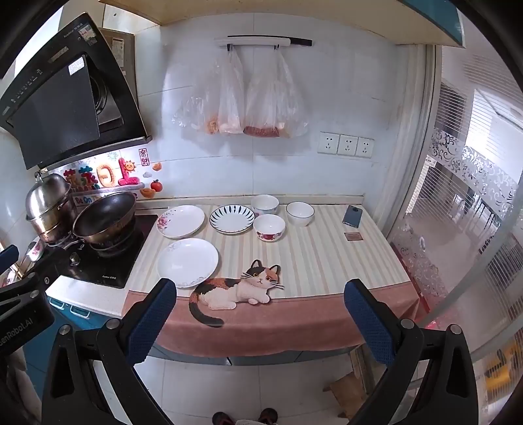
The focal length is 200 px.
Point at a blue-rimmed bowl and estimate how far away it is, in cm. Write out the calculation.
Location: (299, 212)
Endpoints: (286, 212), (313, 216)
Size in pixels = √((313 − 286)² + (216 − 212)²) = 27 px
Physical size ≈ 11.4 cm
Depth = focal length × physical size / size in pixels = 200 × 11.4 / 27 = 84.4 cm
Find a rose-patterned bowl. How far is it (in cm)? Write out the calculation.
Location: (269, 227)
Endpoints: (253, 228), (285, 228)
Size in pixels = 285 − 253 = 32 px
Physical size ≈ 11.8 cm
Depth = focal length × physical size / size in pixels = 200 × 11.8 / 32 = 73.8 cm
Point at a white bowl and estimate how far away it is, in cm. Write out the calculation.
Location: (264, 204)
Endpoints: (251, 205), (279, 203)
Size in pixels = √((279 − 251)² + (205 − 203)²) = 28 px
Physical size ≈ 11.6 cm
Depth = focal length × physical size / size in pixels = 200 × 11.6 / 28 = 82.9 cm
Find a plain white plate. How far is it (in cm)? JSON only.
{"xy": [187, 262], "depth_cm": 62.7}
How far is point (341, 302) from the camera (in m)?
0.527
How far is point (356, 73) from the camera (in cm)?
55.4
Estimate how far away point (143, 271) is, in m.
0.594
